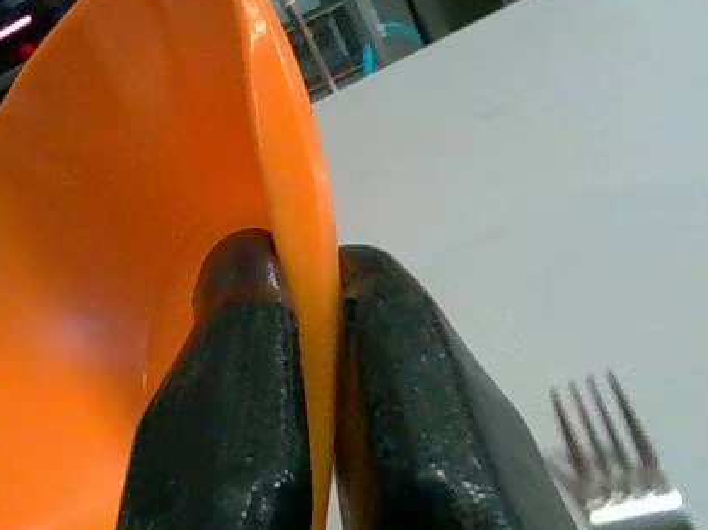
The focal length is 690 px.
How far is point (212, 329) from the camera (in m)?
0.07
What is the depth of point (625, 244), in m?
0.30
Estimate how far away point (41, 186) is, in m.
0.20
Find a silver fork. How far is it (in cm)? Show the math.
Location: (638, 518)
Opposite edges: (593, 528), (676, 488)
Span in pixels = √((676 − 593)² + (528 − 488)²) = 92 px
True span ≈ 2.6 cm
Depth = focal length × true span / span in pixels = 690 × 2.6 / 92 = 19.5 cm
